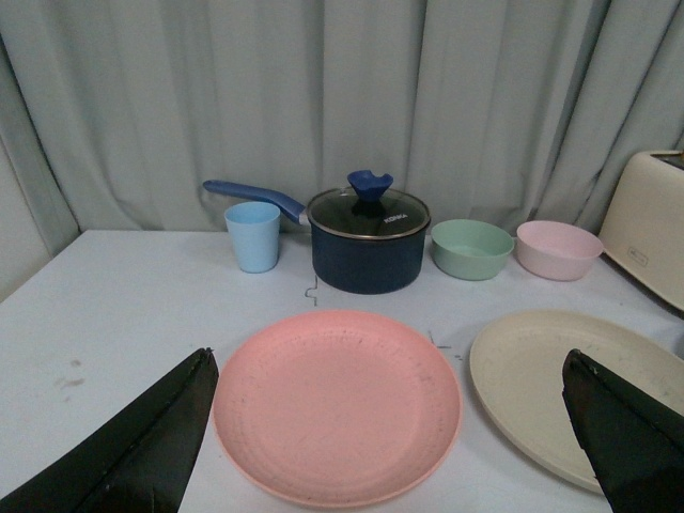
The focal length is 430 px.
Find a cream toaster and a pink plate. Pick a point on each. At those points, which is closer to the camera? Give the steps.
Cream toaster: pixel (642, 230), depth ≈ 58.3 cm
Pink plate: pixel (338, 403), depth ≈ 41.3 cm
Depths: 41.3 < 58.3
Answer: pink plate
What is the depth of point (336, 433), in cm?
38.4
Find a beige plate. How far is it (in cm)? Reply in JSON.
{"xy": [518, 353], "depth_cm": 46.6}
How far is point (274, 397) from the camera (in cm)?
41.8
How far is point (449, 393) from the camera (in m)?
0.400
